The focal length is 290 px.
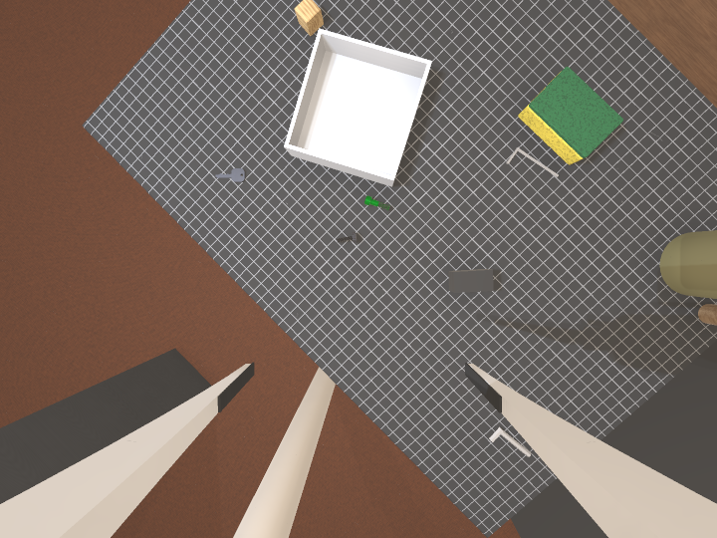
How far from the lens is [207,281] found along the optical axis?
4.425 feet

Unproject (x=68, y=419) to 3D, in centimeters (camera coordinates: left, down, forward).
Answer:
(85.8, 44.6, 84.6)

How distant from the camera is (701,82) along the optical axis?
599 millimetres

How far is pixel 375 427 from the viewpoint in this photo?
1.334 meters

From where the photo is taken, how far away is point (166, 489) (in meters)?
1.404

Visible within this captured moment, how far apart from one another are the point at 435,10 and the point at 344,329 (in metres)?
0.447

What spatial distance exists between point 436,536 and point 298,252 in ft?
5.390

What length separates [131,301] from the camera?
1373 mm

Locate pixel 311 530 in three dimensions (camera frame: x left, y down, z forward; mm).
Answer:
(227, 1252, 1372)

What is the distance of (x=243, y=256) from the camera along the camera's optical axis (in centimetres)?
41.0

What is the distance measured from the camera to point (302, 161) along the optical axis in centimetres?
39.9

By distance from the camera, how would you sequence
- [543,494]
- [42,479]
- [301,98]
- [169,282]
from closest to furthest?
[301,98]
[543,494]
[42,479]
[169,282]

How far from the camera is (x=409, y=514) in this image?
1.342 meters

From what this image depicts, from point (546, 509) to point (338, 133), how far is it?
76.9cm

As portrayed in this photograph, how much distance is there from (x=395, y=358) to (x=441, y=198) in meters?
0.230

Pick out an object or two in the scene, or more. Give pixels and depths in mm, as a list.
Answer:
- tray [357,107]: 389 mm
- hex key [531,158]: 380 mm
- bolt [349,238]: 391 mm
- block [470,280]: 366 mm
- sponge [571,117]: 347 mm

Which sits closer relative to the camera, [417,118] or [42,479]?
[417,118]

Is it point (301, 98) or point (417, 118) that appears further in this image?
point (417, 118)
